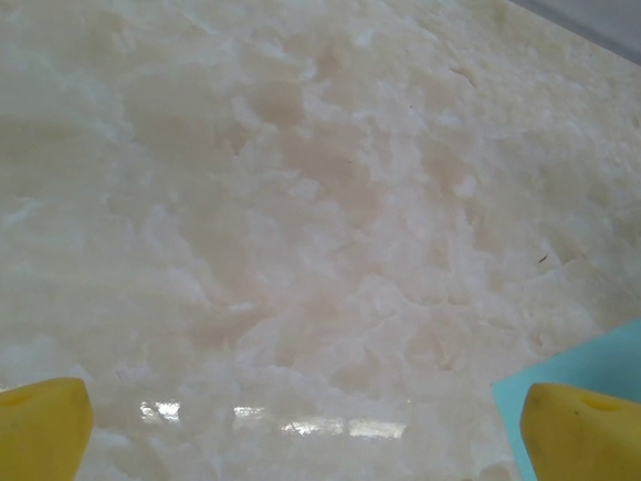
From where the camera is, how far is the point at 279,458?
0.22 m

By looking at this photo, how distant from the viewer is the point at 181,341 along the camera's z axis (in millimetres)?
219

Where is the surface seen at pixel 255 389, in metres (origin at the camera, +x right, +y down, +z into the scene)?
(-0.034, 0.079, 0.227)

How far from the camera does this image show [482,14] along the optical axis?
0.40 metres

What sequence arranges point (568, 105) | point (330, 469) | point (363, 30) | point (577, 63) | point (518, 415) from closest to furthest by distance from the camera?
1. point (330, 469)
2. point (518, 415)
3. point (363, 30)
4. point (568, 105)
5. point (577, 63)

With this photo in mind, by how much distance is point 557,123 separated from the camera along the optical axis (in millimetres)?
404

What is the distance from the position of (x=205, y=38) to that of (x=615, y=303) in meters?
0.38

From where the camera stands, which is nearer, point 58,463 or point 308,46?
point 58,463

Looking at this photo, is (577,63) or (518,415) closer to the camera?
(518,415)

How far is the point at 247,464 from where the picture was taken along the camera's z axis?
21.5 cm

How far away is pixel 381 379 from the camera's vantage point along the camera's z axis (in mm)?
259

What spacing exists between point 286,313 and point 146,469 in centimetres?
10.2

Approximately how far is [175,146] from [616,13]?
1.719 feet

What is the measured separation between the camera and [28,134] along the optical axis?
0.21 m

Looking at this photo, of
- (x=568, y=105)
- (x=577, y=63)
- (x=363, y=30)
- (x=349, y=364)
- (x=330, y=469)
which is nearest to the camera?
(x=330, y=469)

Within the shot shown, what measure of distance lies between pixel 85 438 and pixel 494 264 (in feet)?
0.96

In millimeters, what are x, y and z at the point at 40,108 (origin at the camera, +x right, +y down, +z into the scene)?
(-146, -69, 220)

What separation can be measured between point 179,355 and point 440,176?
0.721 ft

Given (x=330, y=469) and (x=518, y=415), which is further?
(x=518, y=415)

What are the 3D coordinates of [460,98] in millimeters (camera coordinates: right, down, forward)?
(113, -115, 357)

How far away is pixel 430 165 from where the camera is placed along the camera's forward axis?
0.32m

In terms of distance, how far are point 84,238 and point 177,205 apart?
1.96 inches

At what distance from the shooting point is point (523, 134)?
0.38 metres
